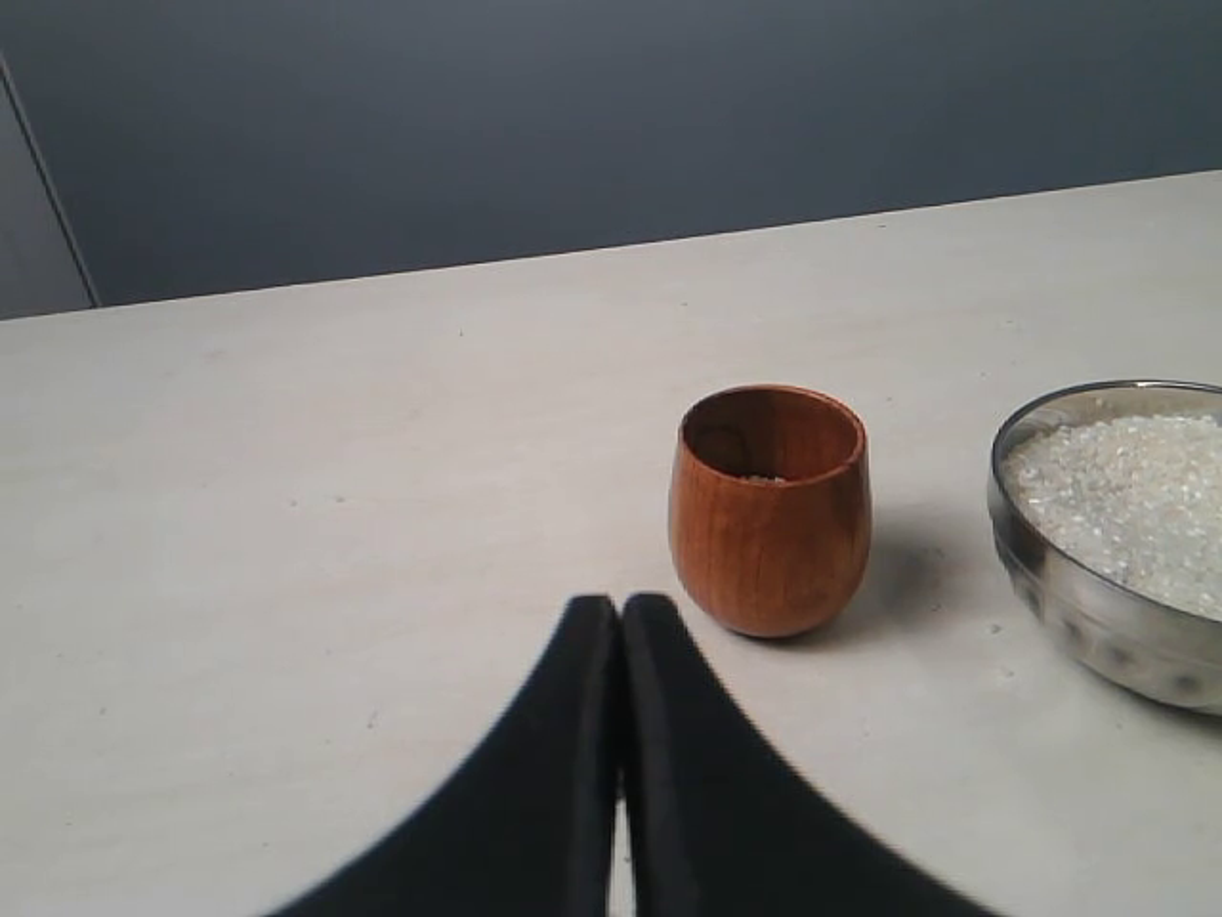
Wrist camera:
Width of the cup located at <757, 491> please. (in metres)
About 0.071 metres.
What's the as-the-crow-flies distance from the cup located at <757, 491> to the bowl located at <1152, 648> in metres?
About 0.125 metres.
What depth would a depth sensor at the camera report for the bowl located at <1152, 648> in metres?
About 0.285 metres.
